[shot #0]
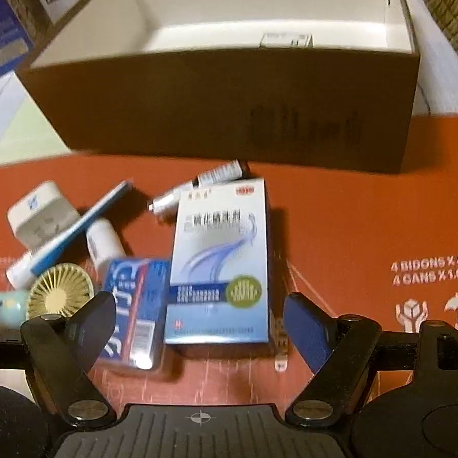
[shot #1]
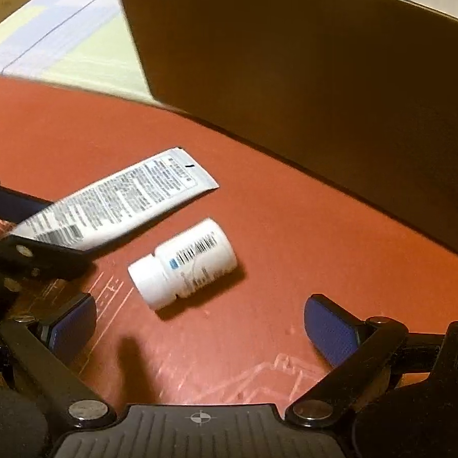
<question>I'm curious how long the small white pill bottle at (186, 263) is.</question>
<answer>Maybe 46 mm.</answer>
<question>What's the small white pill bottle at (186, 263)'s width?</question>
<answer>It measures about 27 mm.</answer>
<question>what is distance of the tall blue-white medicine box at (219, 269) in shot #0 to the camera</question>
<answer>Roughly 240 mm.</answer>
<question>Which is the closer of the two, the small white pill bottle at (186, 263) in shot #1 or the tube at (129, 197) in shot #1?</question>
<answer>The small white pill bottle is closer to the camera.</answer>
